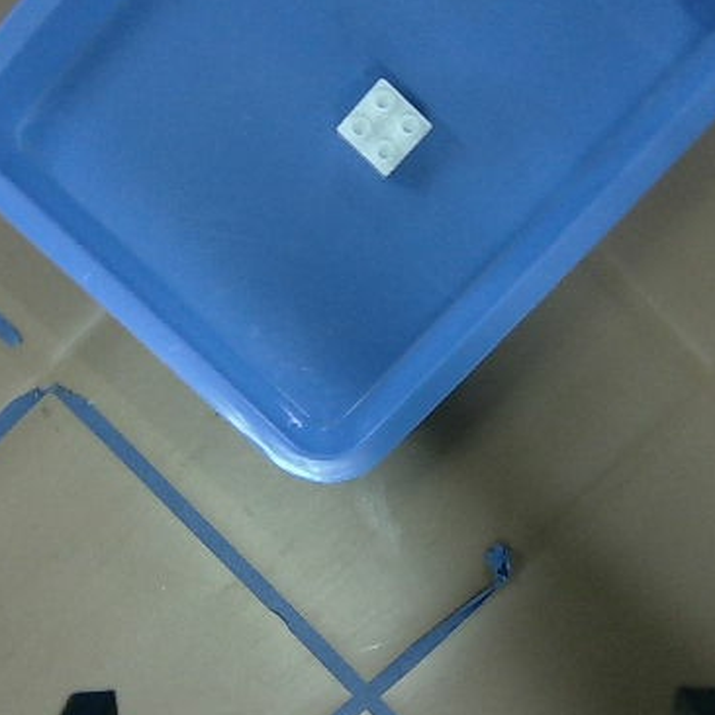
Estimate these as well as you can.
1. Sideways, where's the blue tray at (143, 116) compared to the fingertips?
4.4in left
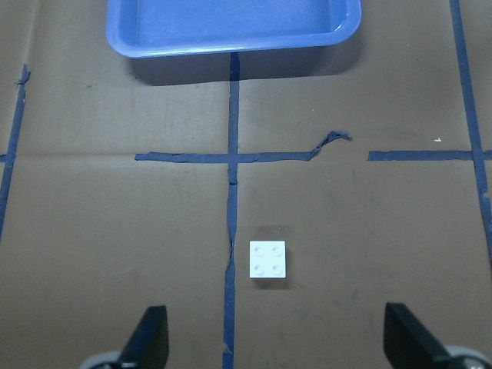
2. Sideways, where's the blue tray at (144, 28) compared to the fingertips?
5.1in left
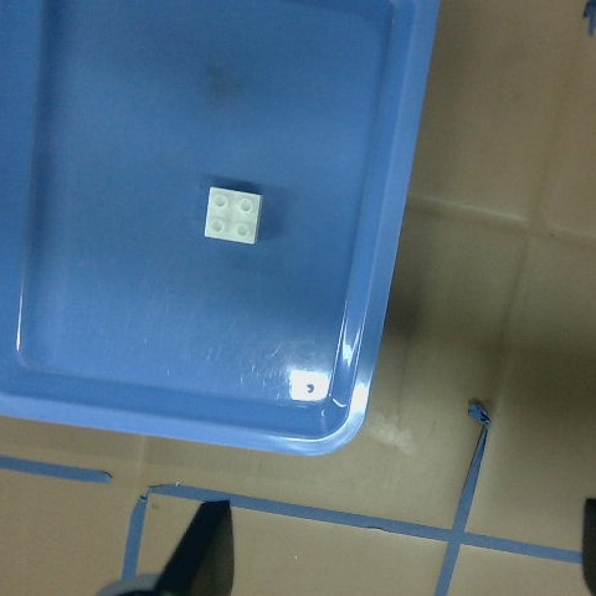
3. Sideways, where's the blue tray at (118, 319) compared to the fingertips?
7.3in left
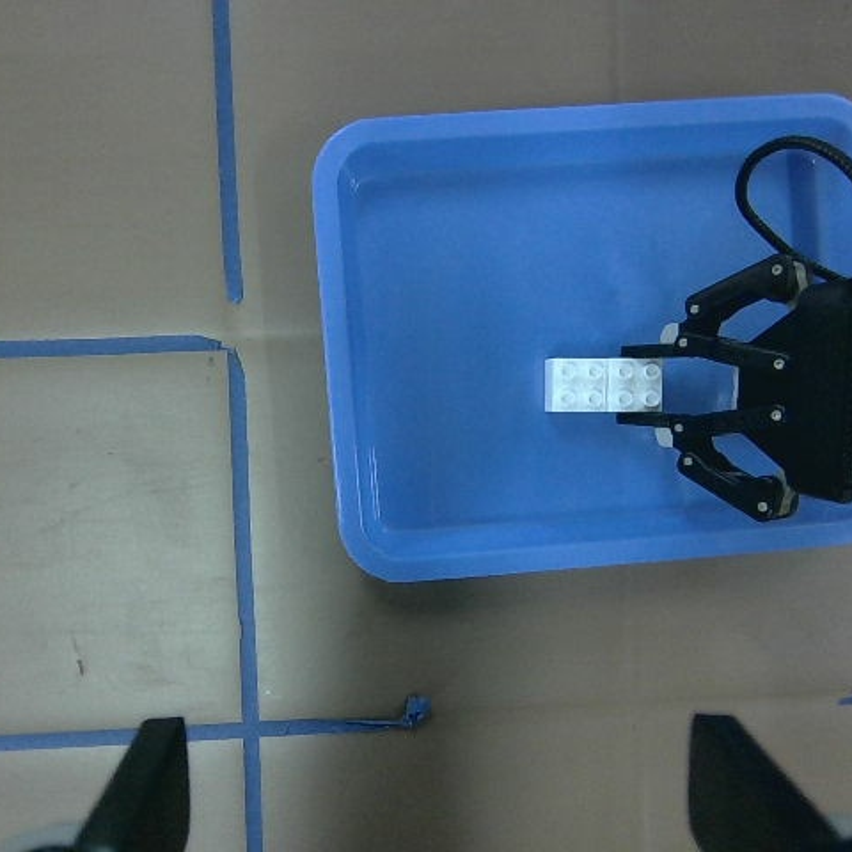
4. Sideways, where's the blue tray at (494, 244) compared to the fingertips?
2.2in right
